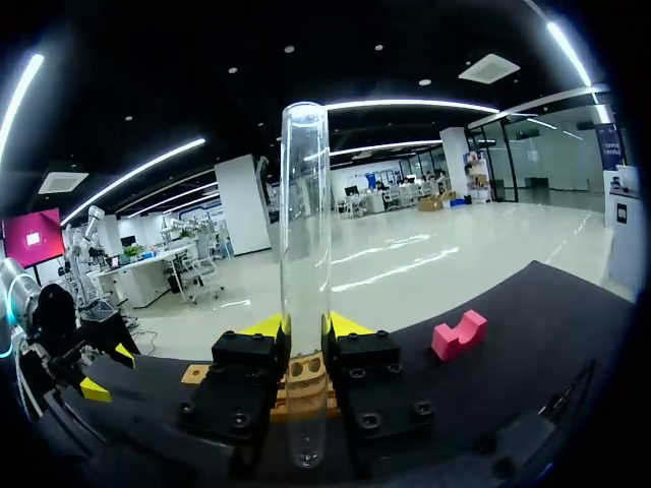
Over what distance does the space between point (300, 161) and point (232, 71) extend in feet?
9.831

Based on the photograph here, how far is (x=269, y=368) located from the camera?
0.073m

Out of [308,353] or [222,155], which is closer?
[308,353]

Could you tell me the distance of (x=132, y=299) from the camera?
8.491ft

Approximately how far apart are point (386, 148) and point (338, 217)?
7.940ft

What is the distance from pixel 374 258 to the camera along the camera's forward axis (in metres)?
3.043

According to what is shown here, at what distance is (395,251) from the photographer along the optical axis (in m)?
3.135

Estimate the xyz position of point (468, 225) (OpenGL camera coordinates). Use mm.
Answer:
(3068, 224, -3416)

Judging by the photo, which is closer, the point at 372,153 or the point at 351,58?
the point at 351,58

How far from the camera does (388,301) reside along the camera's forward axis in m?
1.891

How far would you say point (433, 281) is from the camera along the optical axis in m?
2.002

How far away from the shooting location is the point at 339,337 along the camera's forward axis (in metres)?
0.089

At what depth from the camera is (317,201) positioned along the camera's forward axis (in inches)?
3.82

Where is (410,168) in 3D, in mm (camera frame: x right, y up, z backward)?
(2899, 2023, -5668)

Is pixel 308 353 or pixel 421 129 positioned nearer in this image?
pixel 308 353

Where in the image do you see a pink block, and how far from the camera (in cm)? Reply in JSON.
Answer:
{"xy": [460, 333], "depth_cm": 23.3}

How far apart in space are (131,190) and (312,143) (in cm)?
657.8

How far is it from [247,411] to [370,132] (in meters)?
5.877

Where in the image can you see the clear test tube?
(302,202)
